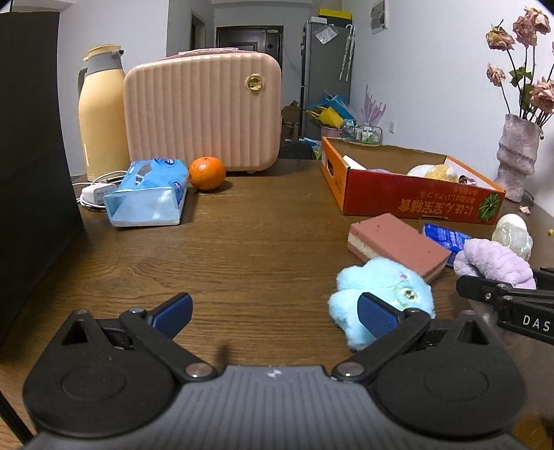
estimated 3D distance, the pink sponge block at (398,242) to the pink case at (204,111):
37.9 cm
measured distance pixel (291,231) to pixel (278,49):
471.4 cm
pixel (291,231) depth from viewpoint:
32.5 cm
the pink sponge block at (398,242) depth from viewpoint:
24.8 cm
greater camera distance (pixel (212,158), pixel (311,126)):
pixel (311,126)
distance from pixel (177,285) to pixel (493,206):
51.0 cm
